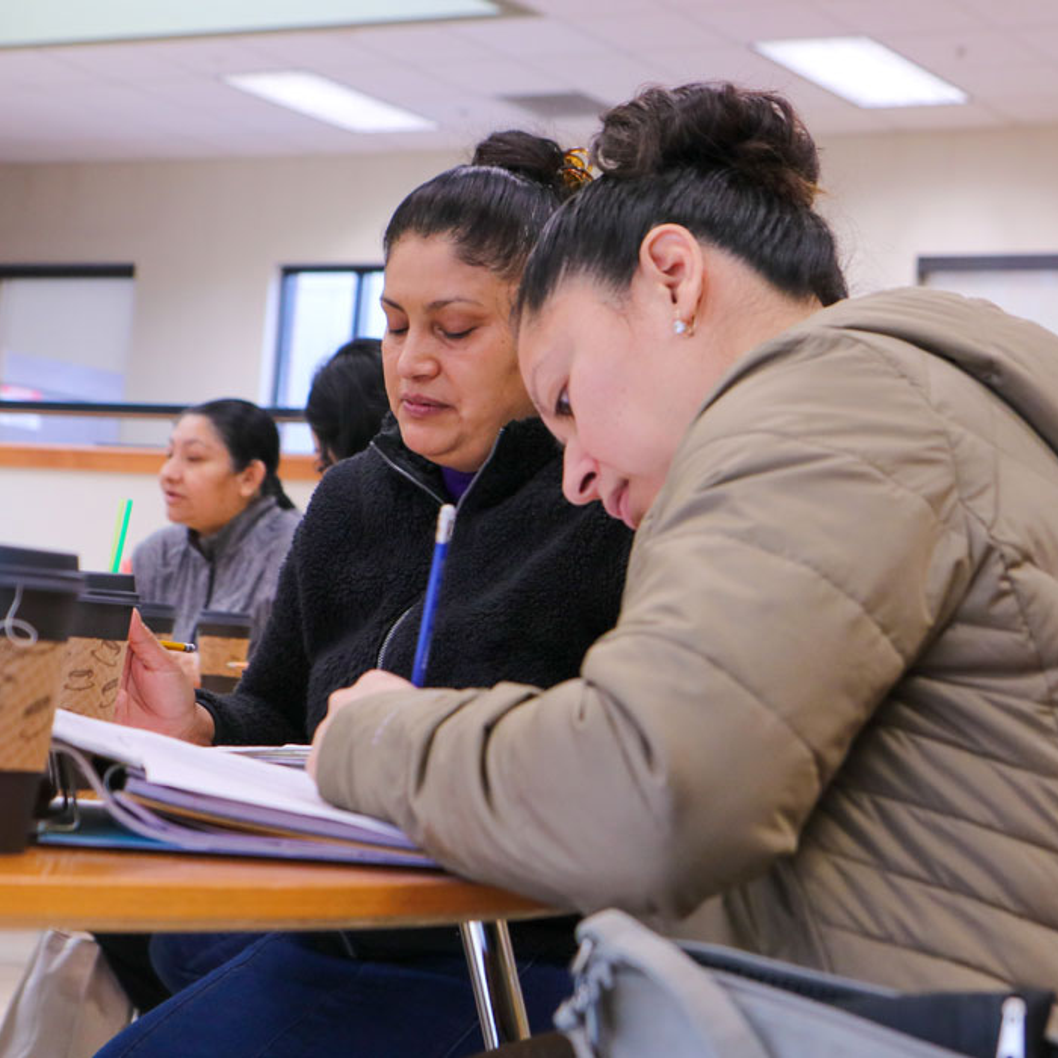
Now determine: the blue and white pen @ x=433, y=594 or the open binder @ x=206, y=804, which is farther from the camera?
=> The blue and white pen
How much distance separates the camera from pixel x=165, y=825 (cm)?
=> 131.0 centimeters
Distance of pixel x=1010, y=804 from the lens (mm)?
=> 1286 millimeters
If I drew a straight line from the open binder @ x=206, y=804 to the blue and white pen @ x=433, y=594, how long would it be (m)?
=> 0.394 meters
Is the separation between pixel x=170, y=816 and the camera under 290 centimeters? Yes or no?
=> Yes
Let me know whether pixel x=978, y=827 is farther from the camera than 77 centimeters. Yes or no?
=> Yes
